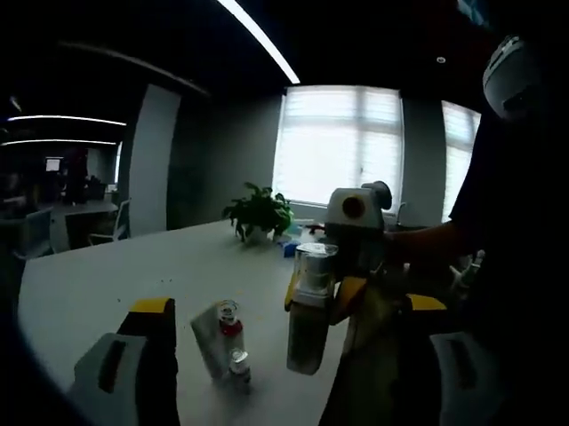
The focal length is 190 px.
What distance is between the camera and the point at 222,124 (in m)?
2.909

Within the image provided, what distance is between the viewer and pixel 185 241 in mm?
964

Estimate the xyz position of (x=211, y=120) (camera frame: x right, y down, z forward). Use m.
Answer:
(-1.429, -1.720, 2.991)

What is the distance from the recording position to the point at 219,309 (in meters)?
0.253

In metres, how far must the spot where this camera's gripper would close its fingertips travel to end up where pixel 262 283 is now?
0.584

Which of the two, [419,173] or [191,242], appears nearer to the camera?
[191,242]

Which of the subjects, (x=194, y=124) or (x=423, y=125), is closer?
(x=423, y=125)

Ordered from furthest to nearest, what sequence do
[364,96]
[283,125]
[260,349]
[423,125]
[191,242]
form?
[283,125] → [364,96] → [423,125] → [191,242] → [260,349]

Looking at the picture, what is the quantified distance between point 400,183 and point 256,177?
2.033 metres

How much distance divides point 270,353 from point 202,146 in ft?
11.495

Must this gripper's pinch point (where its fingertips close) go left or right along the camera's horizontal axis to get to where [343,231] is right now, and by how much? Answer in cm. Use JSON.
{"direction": "right", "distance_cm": 7.0}

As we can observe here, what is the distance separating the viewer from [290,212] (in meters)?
1.294

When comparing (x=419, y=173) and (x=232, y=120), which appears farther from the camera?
(x=232, y=120)

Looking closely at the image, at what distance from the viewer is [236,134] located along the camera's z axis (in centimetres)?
282.9

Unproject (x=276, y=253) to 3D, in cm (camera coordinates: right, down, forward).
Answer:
(-5.9, 22.0, 99.8)

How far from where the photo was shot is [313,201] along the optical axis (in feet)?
8.414

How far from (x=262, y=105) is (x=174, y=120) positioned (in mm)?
1541

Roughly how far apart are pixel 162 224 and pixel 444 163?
4.390 metres

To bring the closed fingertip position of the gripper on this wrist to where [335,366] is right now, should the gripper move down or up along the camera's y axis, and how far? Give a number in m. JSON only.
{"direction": "down", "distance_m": 0.283}

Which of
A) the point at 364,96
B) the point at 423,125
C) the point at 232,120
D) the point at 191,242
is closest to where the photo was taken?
the point at 191,242

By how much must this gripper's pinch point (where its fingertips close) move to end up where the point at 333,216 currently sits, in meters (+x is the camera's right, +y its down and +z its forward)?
(0.059, -0.045, 0.101)

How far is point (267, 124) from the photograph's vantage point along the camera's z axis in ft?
8.689

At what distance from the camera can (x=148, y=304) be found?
6.8 cm

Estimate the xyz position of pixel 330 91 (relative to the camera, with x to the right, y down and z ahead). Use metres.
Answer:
(0.622, -1.777, 2.305)

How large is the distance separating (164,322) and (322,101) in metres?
2.902

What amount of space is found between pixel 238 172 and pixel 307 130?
1237 mm

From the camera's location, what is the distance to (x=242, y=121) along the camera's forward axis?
9.117 ft
